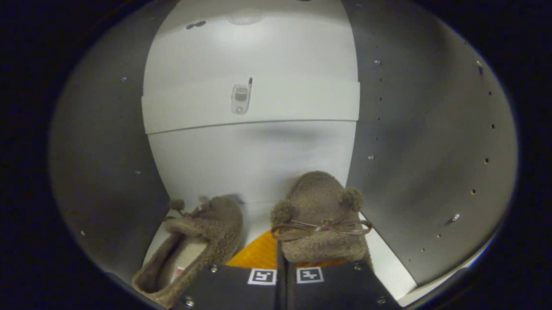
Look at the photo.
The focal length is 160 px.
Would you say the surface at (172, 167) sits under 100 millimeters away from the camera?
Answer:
No.
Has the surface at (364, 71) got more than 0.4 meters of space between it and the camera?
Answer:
No.
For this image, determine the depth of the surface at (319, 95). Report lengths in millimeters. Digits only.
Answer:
206
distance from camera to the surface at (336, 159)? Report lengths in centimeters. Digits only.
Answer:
24.8
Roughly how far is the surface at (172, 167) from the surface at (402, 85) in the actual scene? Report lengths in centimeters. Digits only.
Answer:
34.4
